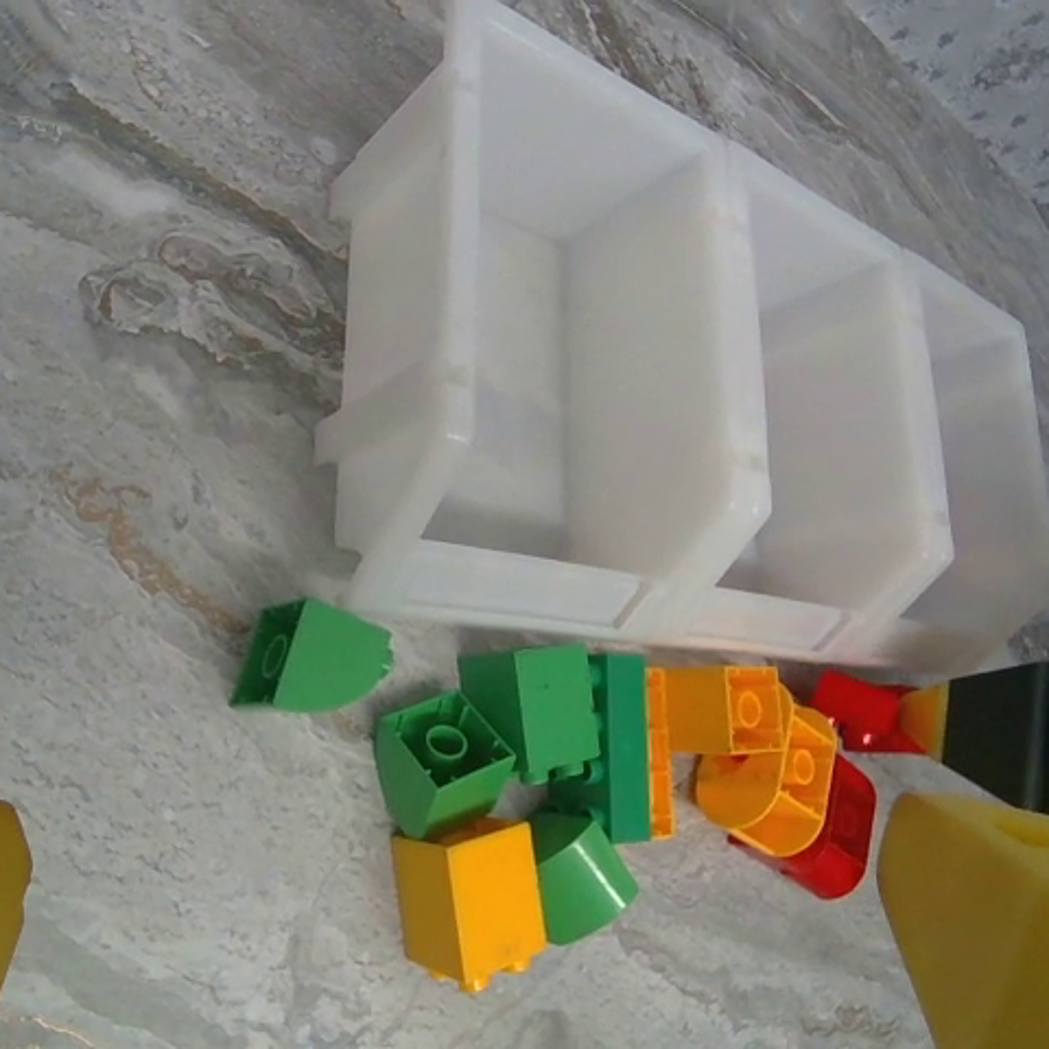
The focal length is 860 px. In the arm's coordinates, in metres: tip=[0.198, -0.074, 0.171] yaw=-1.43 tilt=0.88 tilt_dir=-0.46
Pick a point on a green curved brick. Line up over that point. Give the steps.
Green curved brick: at (317, 656)
Spot straight below the gripper: (94, 782)
Offset right in the image: about 0.048 m
Offset up in the image: about 0.033 m
Image right, in the arm's axes = (cos(yaw), sin(yaw)) = (cos(-1.43), sin(-1.43)) = (0.140, -0.990)
Image up, in the arm's axes = (-sin(yaw), cos(yaw)) = (0.990, 0.140)
Move = offset right * image right + offset up * image up = 0.048 * (0.140, -0.990) + 0.033 * (0.990, 0.140) = (0.039, -0.043) m
Target = tip + move = (0.198, -0.074) + (0.039, -0.043) = (0.237, -0.117) m
Distance to move = sqrt(0.039^2 + (-0.043)^2) = 0.058 m
Lined up before moving (within 0.02 m)? 0.058 >= 0.02, so no
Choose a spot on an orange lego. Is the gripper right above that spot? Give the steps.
Orange lego: at (466, 886)
Spot straight below the gripper: (94, 782)
Offset right in the image: about 0.099 m
Offset up in the image: about -0.030 m
Image right, in the arm's axes = (cos(yaw), sin(yaw)) = (cos(-1.43), sin(-1.43)) = (0.140, -0.990)
Image up, in the arm's axes = (-sin(yaw), cos(yaw)) = (0.990, 0.140)
Move = offset right * image right + offset up * image up = 0.099 * (0.140, -0.990) + (-0.030) * (0.990, 0.140) = (-0.016, -0.102) m
Target = tip + move = (0.198, -0.074) + (-0.016, -0.102) = (0.182, -0.176) m
Distance to move = sqrt((-0.016)^2 + (-0.102)^2) = 0.103 m
Lined up (within 0.02 m)? 0.103 >= 0.02, so no
